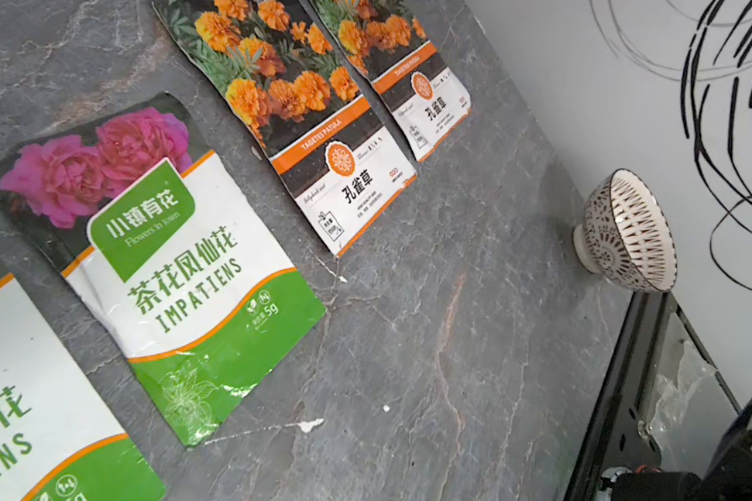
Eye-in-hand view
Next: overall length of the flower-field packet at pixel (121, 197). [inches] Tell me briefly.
I'd guess 5.8 inches.
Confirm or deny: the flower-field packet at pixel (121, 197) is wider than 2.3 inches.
yes
